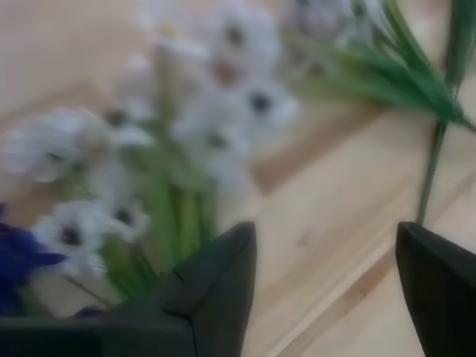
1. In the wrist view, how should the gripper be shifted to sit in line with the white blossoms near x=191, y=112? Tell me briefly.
Roughly 57 mm left and 22 mm up.
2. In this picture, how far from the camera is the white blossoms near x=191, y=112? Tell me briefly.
It's roughly 175 mm from the lens.
